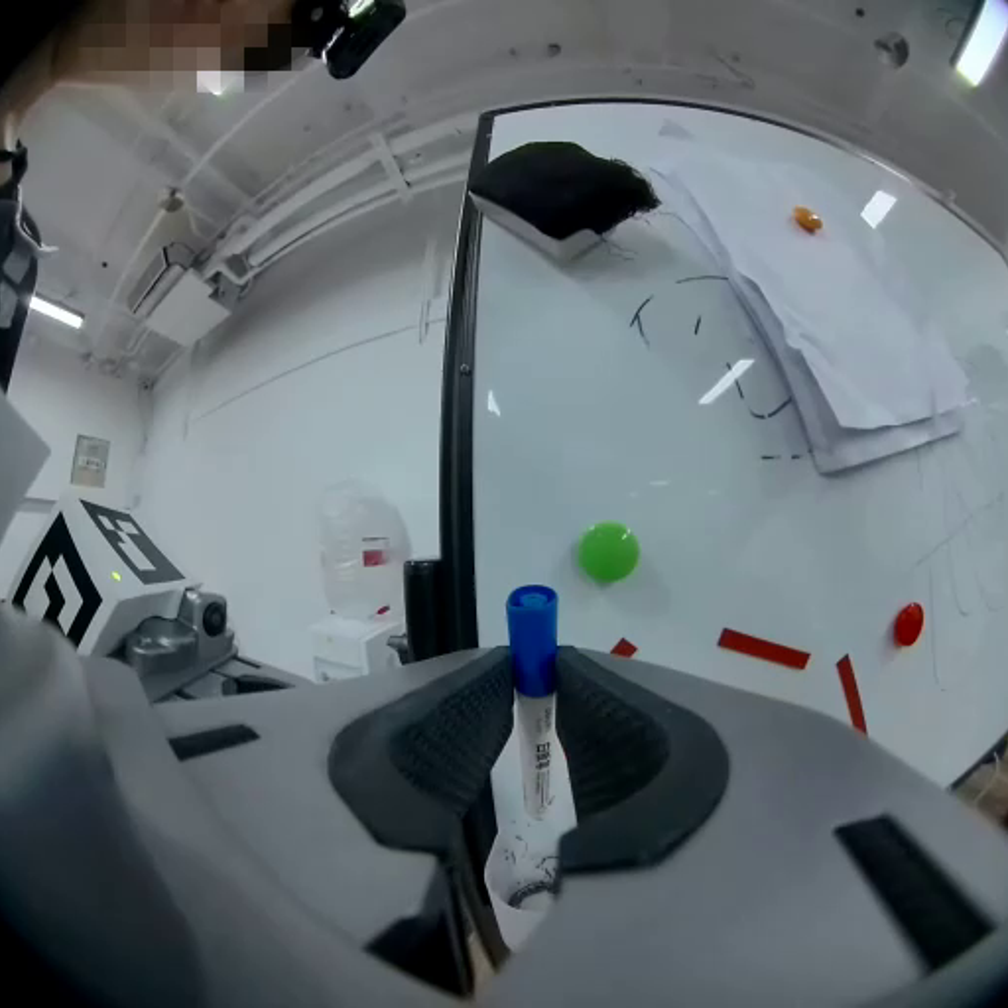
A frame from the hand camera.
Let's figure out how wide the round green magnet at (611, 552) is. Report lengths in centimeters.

Roughly 3.0 cm

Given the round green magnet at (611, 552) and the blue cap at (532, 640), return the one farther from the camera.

The round green magnet

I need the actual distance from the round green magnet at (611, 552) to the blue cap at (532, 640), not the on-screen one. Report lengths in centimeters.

Roughly 6.0 cm

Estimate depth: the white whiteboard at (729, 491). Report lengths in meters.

Roughly 0.142 m

